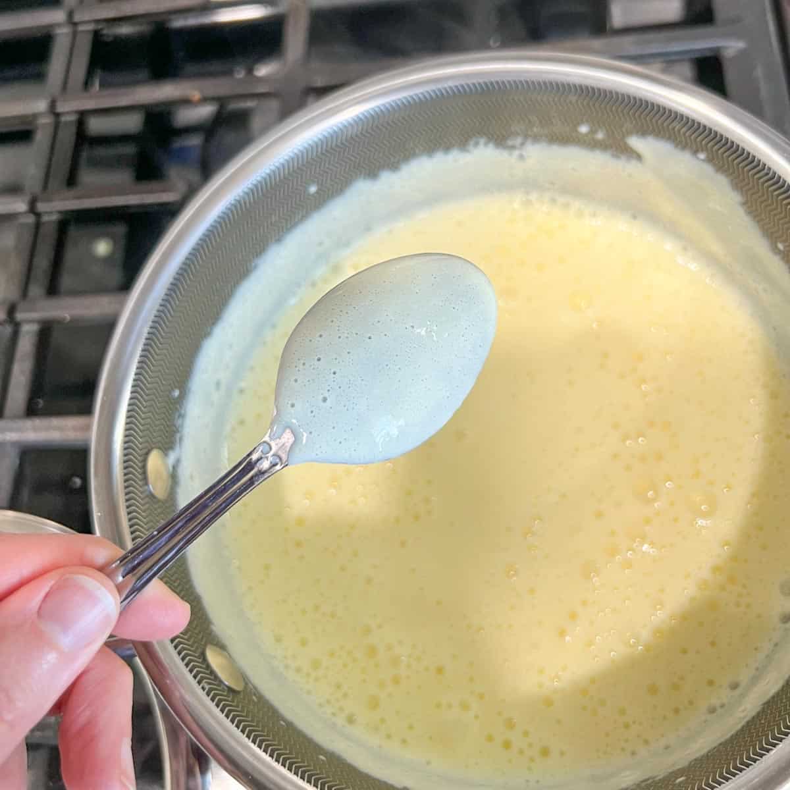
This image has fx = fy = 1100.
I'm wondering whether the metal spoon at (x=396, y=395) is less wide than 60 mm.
yes
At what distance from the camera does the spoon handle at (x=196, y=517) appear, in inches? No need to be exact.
Roughly 8 in.
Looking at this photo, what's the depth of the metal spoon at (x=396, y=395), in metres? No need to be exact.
The depth is 0.23 m.
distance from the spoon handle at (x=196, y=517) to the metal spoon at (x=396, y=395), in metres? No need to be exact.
I get 0.05 m.
